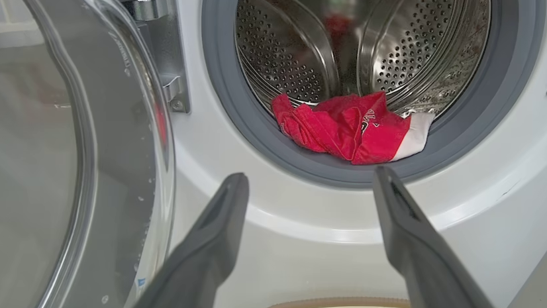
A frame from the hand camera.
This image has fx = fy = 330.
**Question:** I want to know how far the spot at pixel x=270, y=12 is from the camera. Give it in centimetres. Tell me briefly.
**Answer:** Somewhere near 57.4 centimeters.

**Question:** I want to know how far the spot at pixel x=63, y=295 is from the camera. Give it in centimetres. Tell me briefly.
**Answer:** Somewhere near 22.7 centimeters.

**Question:** I want to know how far the spot at pixel x=479, y=63 is from the camera. Give it in centimetres. Tell me briefly.
**Answer:** Somewhere near 32.2 centimeters.

**Question:** I want to know how far the spot at pixel x=216, y=176 is from the camera. Give it in centimetres. Tell me briefly.
**Answer:** Somewhere near 38.0 centimeters.

